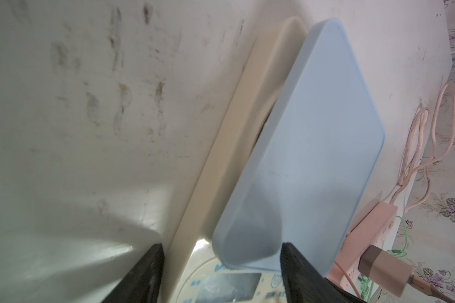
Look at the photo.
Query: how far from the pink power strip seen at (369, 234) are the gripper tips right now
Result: roughly 30 cm
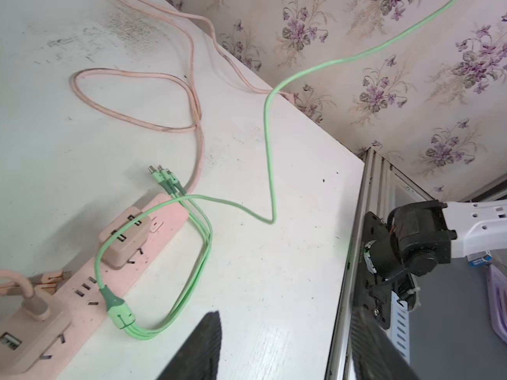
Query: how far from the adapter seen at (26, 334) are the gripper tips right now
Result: roughly 20 cm
